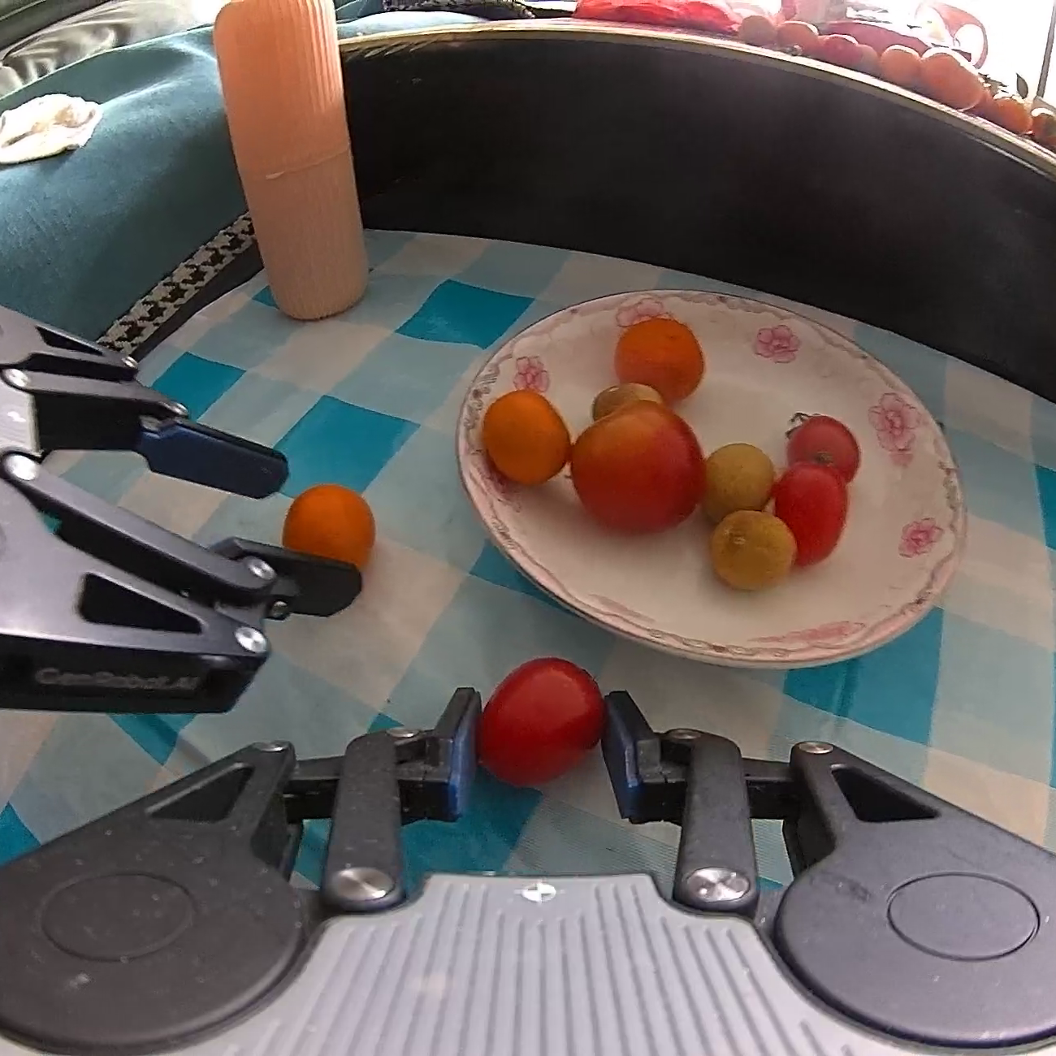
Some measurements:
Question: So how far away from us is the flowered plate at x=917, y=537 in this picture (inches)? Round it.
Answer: 7

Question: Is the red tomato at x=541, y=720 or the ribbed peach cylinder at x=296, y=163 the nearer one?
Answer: red tomato

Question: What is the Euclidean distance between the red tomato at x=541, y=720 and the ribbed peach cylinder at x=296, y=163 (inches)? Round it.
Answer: 11

